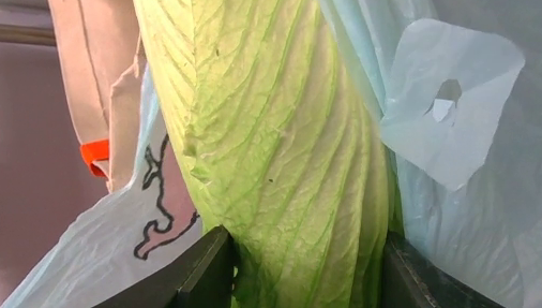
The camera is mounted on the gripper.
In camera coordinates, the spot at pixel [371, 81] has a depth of 12cm.
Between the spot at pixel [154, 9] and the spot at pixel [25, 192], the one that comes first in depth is the spot at pixel [154, 9].
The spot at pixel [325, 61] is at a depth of 12cm.
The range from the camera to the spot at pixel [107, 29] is 50cm.
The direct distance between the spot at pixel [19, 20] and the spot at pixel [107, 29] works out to 34cm.
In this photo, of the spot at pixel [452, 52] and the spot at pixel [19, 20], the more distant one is the spot at pixel [19, 20].
